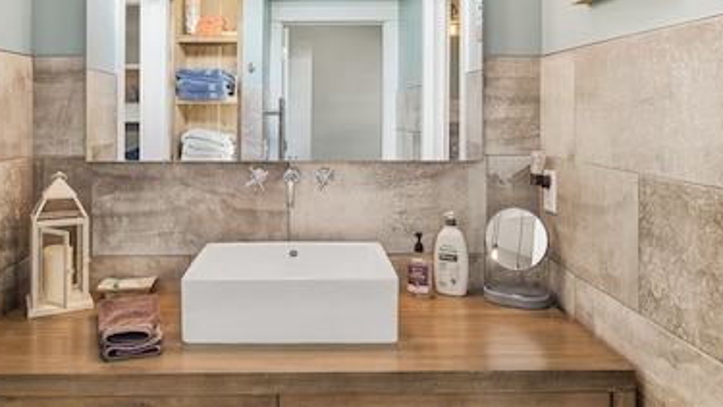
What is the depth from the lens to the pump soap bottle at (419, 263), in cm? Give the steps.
Opposite edges: (419, 231), (419, 296)
True size parallel to the image plane ~ 18.1 cm
Size in pixels = 296 - 231 = 65 px
Focal length ~ 690 px
Distance = focal length * true size / size in pixels = 690 * 18.1 / 65 = 192.1 cm
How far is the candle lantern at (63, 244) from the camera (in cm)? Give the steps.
Opposite edges: (56, 172), (63, 313)
True size parallel to the image plane ~ 37.2 cm
Size in pixels = sqrt((63 - 56)**2 + (313 - 172)**2) = 141 px
Distance = focal length * true size / size in pixels = 690 * 37.2 / 141 = 182.0 cm
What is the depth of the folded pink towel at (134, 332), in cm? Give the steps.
Opposite edges: (130, 294), (130, 359)
True size parallel to the image plane ~ 13.9 cm
Size in pixels = 359 - 294 = 65 px
Distance = focal length * true size / size in pixels = 690 * 13.9 / 65 = 147.6 cm
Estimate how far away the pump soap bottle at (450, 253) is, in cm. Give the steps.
Opposite edges: (450, 211), (450, 296)
True size parallel to the image plane ~ 23.8 cm
Size in pixels = 296 - 211 = 85 px
Distance = focal length * true size / size in pixels = 690 * 23.8 / 85 = 193.2 cm
